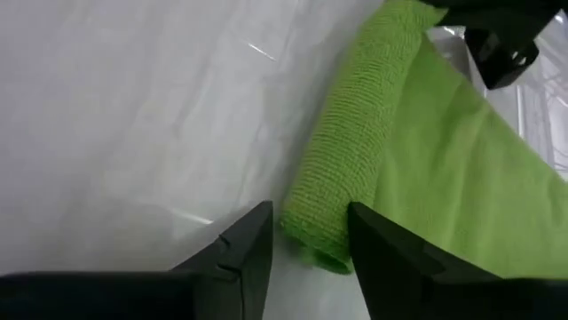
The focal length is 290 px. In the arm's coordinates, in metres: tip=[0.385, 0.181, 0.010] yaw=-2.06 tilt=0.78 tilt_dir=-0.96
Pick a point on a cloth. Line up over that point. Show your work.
Cloth: pixel (414, 152)
Where the gripper would land: (313, 209)
Error right in the picture ≈ 0.078 m
Error up in the picture ≈ 0.040 m
Picture right, in the arm's axes = (cos(yaw), sin(yaw)) = (cos(-2.06), sin(-2.06)) = (-0.470, -0.883)
Picture up, in the arm's axes = (-sin(yaw), cos(yaw)) = (0.883, -0.470)
Move = error right * picture right + error up * picture up = 0.078 * (-0.470, -0.883) + 0.040 * (0.883, -0.470) = (-0.001, -0.088) m
Target = tip + move = (0.385, 0.181) + (-0.001, -0.088) = (0.384, 0.093) m
Length of the move = sqrt((-0.001)^2 + (-0.088)^2) = 0.088 m
Lined up to begin with (within 0.02 m)? 0.088 >= 0.02, so no
